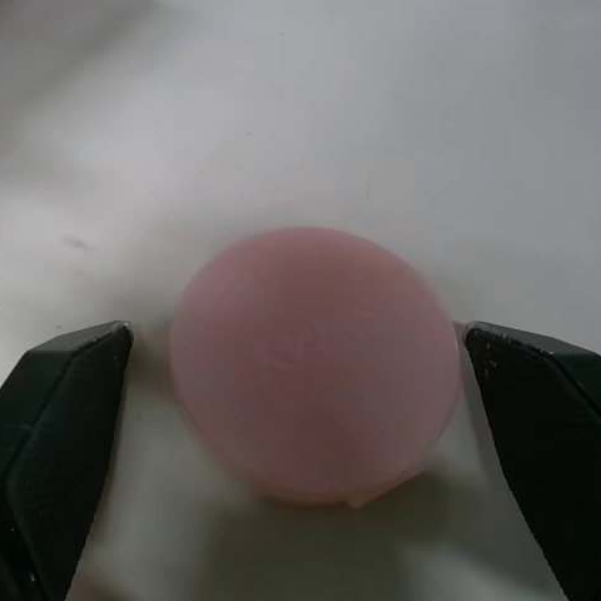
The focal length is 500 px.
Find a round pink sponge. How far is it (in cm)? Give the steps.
Pixel: (313, 347)
Edges: (243, 241), (391, 487)
Apparent size = √((391 − 243)² + (487 − 241)²) = 287 px
Actual size ≈ 5.1 cm
Distance = focal length × actual size / apparent size = 500 × 5.1 / 287 = 8.9 cm
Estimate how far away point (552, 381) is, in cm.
7.1
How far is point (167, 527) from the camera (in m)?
0.087
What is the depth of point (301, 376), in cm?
8.3
